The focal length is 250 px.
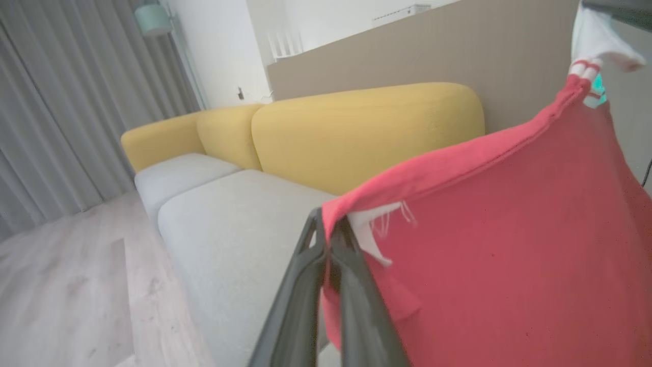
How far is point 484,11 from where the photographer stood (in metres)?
0.66

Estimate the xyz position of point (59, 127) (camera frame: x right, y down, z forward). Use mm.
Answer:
(-2643, -678, 2313)

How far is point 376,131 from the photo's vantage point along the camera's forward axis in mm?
748

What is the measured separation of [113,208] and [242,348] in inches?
105.80

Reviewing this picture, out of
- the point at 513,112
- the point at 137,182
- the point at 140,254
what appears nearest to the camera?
the point at 513,112

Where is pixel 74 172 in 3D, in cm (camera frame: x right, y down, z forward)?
(-258.2, -24.2, 242.5)

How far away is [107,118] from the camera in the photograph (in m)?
2.55

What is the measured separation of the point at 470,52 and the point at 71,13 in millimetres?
3500

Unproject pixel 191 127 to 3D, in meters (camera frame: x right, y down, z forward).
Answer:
(-1.257, -0.636, 2.285)

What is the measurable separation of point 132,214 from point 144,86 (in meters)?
1.55

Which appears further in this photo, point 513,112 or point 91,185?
point 91,185

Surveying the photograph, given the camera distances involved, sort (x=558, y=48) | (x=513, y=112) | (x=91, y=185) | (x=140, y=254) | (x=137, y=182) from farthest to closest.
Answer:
1. (x=91, y=185)
2. (x=137, y=182)
3. (x=140, y=254)
4. (x=513, y=112)
5. (x=558, y=48)

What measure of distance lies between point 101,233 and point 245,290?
205.0cm

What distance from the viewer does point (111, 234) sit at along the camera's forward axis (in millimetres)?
1818

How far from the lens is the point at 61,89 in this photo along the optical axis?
2.27m

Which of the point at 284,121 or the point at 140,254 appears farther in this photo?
the point at 140,254

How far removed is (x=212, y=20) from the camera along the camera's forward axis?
187.4cm

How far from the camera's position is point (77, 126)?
239.7 centimetres

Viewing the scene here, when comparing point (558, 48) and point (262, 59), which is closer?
point (558, 48)

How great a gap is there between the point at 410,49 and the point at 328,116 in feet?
1.20

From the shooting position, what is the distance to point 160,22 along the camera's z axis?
7.314 feet

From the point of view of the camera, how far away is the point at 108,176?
2.64m

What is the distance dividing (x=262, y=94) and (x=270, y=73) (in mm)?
222
